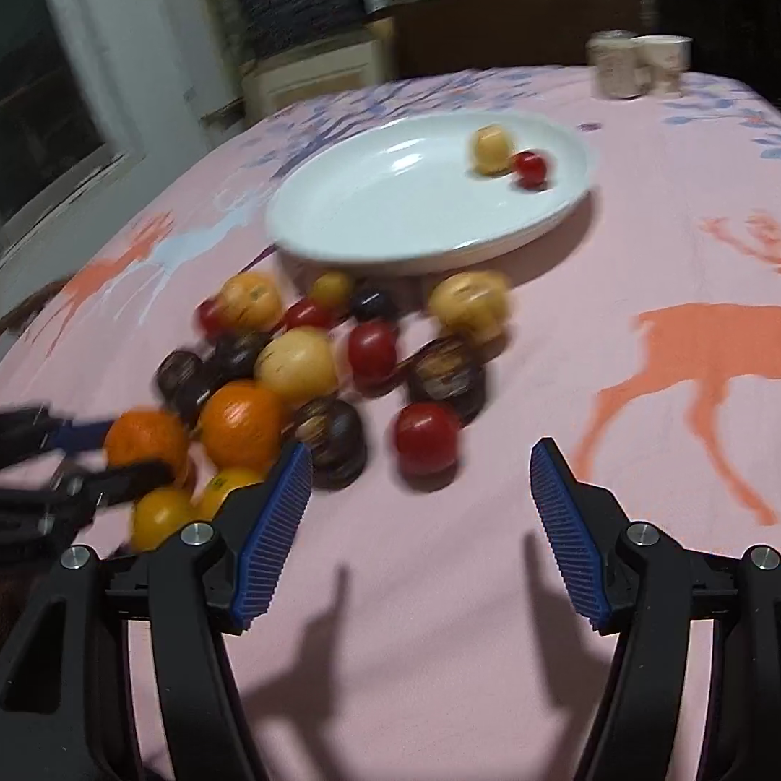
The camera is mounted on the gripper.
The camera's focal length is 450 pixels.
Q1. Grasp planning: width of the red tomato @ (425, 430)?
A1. 2.5 cm

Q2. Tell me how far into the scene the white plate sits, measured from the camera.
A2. 35.9 cm

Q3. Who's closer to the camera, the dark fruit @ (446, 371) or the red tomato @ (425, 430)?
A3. the red tomato

